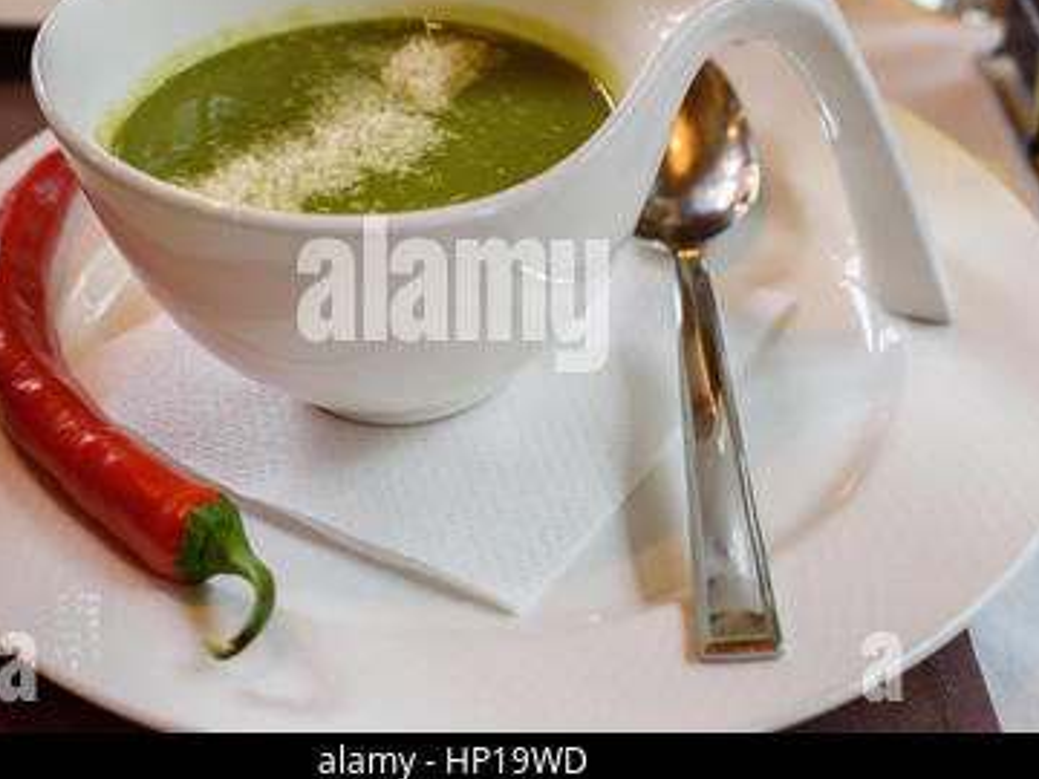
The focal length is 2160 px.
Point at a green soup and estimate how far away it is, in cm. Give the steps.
Position in the image: (365, 119)
Opposite edges: (111, 142), (607, 102)
Apparent span = √((607 − 111)² + (142 − 102)²) = 498 px
Physical span ≈ 11.9 cm
Distance from the camera = focal length × physical span / apparent span = 2160 × 11.9 / 498 = 51.6 cm
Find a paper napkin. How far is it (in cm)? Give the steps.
Position in the image: (445, 468)
Opposite edges: (122, 422), (774, 336)
Apparent span = √((774 − 122)² + (422 − 336)²) = 658 px
Physical span ≈ 15.0 cm
Distance from the camera = focal length × physical span / apparent span = 2160 × 15.0 / 658 = 49.2 cm
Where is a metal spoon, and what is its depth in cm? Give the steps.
Position in the image: (708, 388)
Opposite edges: (702, 70), (731, 659)
Apparent span = √((731 − 702)² + (659 − 70)²) = 590 px
Physical span ≈ 13.6 cm
Distance from the camera = focal length × physical span / apparent span = 2160 × 13.6 / 590 = 49.8 cm
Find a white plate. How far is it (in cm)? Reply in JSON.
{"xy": [613, 630], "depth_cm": 43.5}
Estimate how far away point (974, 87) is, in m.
0.652
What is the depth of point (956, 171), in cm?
55.6
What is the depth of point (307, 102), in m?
0.525
